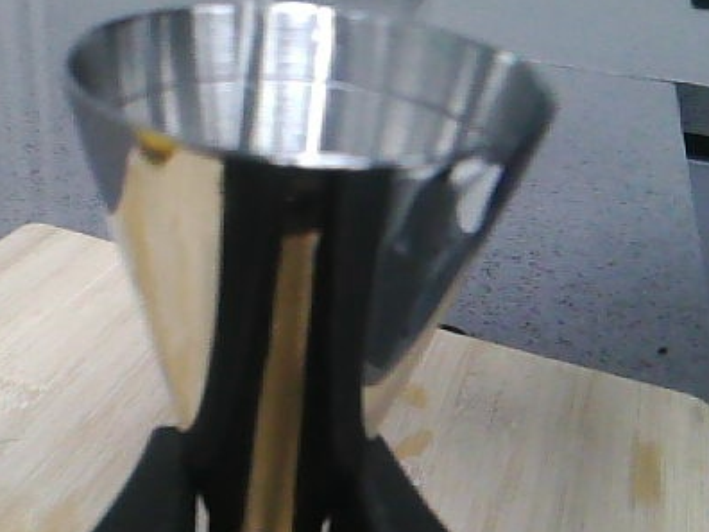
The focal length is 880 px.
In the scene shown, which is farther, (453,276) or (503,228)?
(503,228)

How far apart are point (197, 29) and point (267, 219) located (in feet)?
0.154

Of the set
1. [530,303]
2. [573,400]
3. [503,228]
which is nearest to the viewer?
[573,400]

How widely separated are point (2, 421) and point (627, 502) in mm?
189

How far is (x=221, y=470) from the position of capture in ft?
0.299

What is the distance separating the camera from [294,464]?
8.9cm

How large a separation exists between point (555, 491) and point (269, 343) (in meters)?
0.213

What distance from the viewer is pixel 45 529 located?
0.232 meters

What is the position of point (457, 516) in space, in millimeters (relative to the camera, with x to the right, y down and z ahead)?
(29, 71, 256)

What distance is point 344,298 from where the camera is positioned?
77 millimetres

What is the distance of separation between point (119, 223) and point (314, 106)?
41 millimetres

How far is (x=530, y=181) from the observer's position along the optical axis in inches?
20.69

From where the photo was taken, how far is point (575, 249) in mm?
453

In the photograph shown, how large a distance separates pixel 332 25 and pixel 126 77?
0.030 metres

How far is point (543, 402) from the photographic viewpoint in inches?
12.15

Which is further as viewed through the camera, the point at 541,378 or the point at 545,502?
the point at 541,378

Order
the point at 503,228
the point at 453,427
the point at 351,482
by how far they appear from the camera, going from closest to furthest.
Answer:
the point at 351,482
the point at 453,427
the point at 503,228

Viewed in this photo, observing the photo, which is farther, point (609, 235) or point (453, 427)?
point (609, 235)

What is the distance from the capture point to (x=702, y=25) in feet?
3.033

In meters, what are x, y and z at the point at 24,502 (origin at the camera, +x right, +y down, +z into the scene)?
(-0.091, 0.065, 0.239)

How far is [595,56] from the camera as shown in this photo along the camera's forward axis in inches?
30.81

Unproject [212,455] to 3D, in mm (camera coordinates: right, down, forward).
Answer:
(-15, 20, 91)
